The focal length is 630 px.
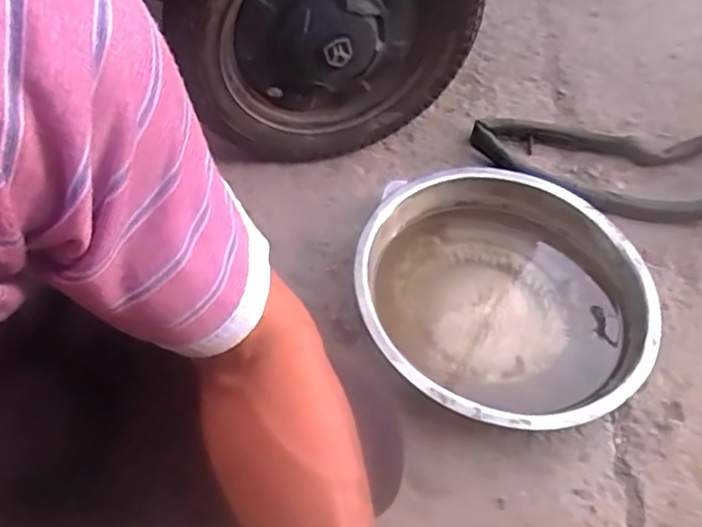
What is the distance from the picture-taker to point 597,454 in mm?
798

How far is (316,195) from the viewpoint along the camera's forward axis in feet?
3.36

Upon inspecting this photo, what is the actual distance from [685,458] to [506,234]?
36.9 centimetres

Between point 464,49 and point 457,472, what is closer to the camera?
point 457,472

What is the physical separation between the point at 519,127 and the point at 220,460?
3.027ft

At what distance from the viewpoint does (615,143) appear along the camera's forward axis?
1.16 m

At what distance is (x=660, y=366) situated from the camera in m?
0.88

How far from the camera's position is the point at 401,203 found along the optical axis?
2.861 ft

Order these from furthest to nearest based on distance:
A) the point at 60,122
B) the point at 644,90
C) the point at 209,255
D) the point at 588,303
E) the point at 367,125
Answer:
the point at 644,90 → the point at 367,125 → the point at 588,303 → the point at 209,255 → the point at 60,122

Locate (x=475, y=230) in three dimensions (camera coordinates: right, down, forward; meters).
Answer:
(0.185, -0.049, 0.952)

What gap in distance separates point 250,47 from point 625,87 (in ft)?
2.63

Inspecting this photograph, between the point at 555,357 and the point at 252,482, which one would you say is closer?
the point at 252,482

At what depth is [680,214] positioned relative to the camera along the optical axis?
3.421 feet

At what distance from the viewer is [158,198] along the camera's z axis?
279 mm

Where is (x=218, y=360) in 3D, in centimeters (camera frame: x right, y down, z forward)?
(-8.3, 6.1, 38.8)

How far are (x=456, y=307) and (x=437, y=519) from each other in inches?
10.97

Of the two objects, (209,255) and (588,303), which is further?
(588,303)

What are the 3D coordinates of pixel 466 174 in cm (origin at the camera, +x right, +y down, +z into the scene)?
(16.6, -12.8, 92.0)

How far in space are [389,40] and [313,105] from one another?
0.497 ft

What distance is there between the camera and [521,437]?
31.54 inches

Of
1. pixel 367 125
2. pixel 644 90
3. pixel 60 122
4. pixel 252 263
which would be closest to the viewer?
pixel 60 122

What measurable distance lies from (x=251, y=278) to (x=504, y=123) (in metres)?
0.89

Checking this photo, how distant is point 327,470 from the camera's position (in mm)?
360
